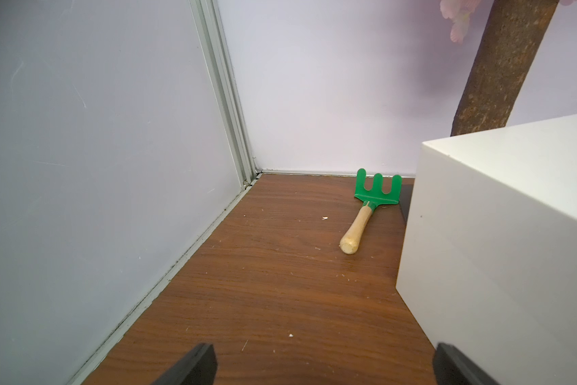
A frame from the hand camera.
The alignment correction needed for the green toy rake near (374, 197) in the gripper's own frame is 3 in right and 2 in down.
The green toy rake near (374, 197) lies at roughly 15 in from the camera.
